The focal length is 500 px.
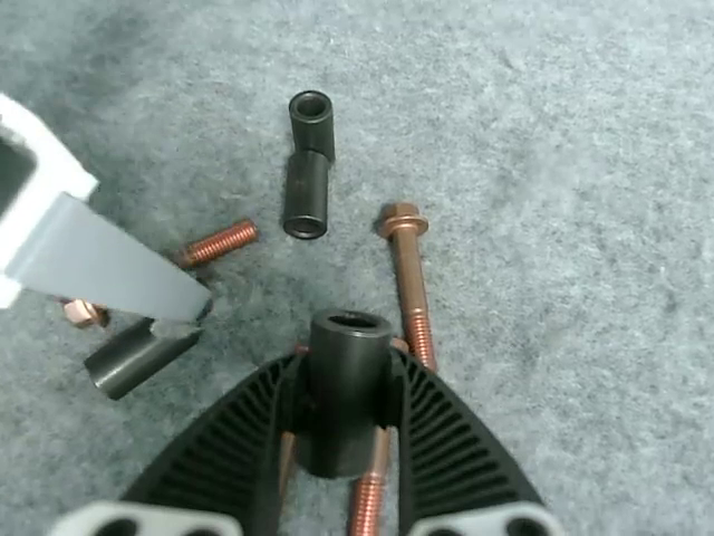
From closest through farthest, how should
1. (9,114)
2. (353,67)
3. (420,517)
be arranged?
1. (420,517)
2. (9,114)
3. (353,67)

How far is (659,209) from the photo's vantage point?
22.5cm

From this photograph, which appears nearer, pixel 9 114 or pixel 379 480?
pixel 9 114

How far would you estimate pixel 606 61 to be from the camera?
0.271 meters

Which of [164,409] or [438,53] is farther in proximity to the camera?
[438,53]

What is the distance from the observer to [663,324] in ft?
0.648

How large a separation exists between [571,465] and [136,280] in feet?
0.492

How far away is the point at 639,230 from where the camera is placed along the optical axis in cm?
21.9

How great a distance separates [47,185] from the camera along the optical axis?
114 mm

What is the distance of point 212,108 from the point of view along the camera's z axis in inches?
9.35

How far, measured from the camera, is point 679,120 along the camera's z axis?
9.97 inches

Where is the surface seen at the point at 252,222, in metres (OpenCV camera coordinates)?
(-0.047, -0.018, 0.203)

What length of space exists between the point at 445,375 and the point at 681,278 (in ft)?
0.359

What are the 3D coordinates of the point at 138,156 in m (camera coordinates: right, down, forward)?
(-0.102, -0.049, 0.221)

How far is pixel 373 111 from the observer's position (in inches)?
9.58

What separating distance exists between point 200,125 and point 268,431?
17.6 cm

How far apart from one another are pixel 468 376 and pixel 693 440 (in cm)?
8.1
